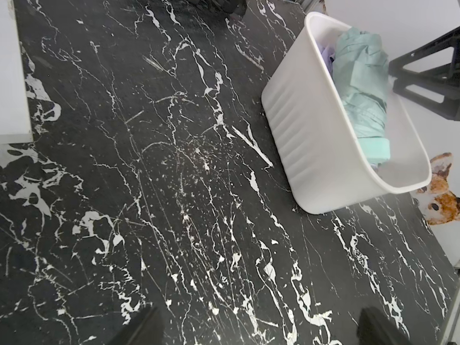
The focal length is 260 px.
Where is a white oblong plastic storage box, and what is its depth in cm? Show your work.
Location: (333, 180)
Endpoints: (306, 18), (368, 199)
Span in pixels = sqrt((368 - 306)^2 + (199 - 18)^2) = 191 px
Actual span: about 21.6 cm
Depth = focal length * actual span / span in pixels = 260 * 21.6 / 191 = 29.4 cm
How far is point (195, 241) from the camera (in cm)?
27.9
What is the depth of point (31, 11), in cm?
27.7
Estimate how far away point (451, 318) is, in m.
0.484
